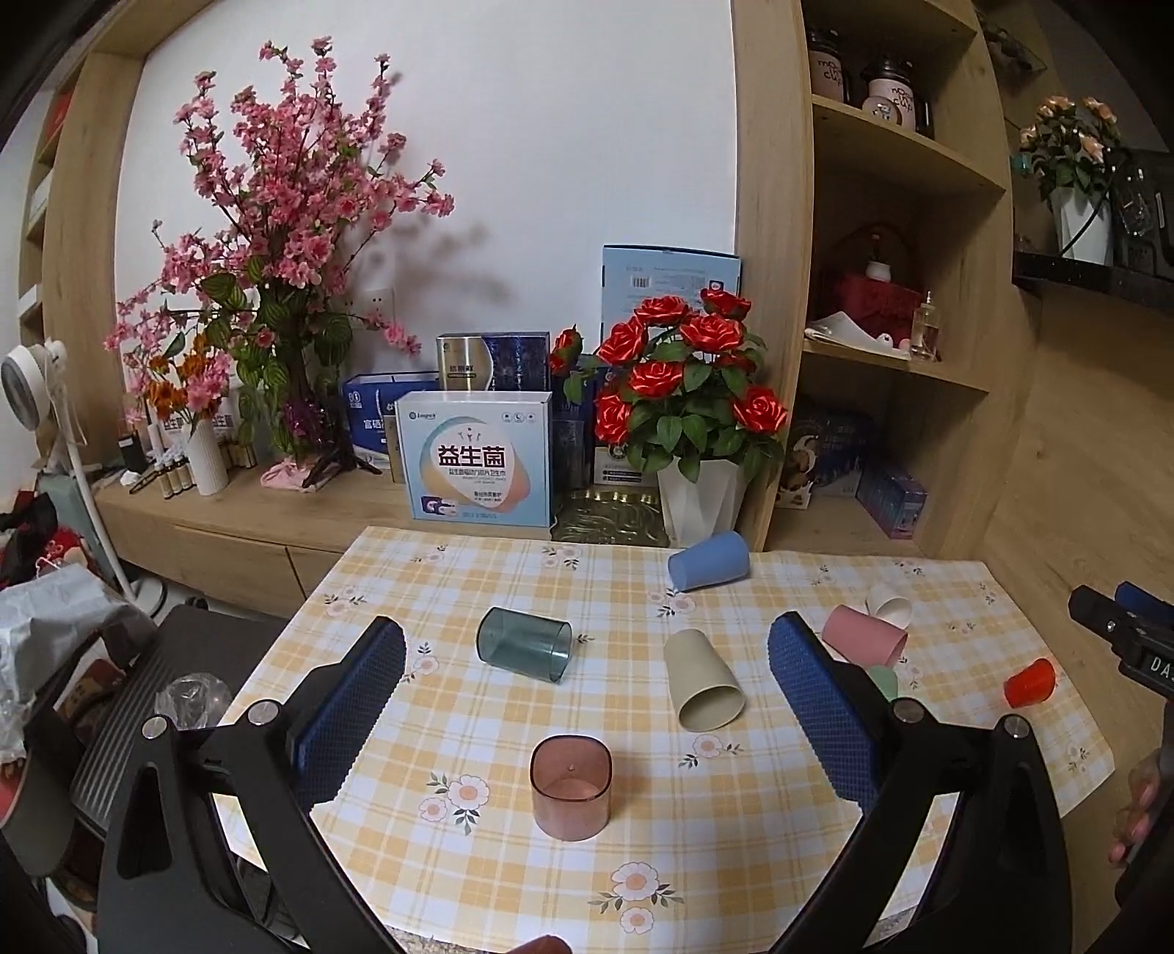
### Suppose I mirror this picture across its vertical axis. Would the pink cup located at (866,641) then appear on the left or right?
left

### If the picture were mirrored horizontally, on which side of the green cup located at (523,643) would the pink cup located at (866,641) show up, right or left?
left

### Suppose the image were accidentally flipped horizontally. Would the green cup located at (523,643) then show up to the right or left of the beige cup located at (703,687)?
right

